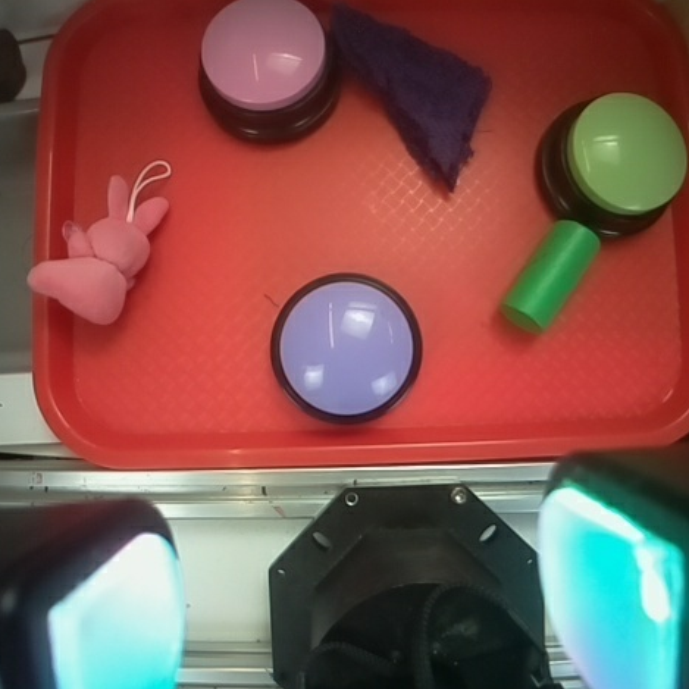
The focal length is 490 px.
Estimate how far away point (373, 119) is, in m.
0.330
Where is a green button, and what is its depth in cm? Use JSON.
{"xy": [623, 154], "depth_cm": 28.5}
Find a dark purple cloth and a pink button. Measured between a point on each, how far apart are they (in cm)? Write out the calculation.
Dark purple cloth: pixel (419, 84), depth ≈ 31.5 cm
Pink button: pixel (266, 63), depth ≈ 29.9 cm
Gap across the image ≈ 9.9 cm
Depth gap = 31.5 - 29.9 = 1.6 cm
Total distance = sqrt(gap across the image^2 + depth gap^2) = sqrt(9.9^2 + 1.6^2) = 10.0 cm
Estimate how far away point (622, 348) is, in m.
0.320
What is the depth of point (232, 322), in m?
0.322
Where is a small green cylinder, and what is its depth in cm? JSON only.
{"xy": [553, 275], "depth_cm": 29.5}
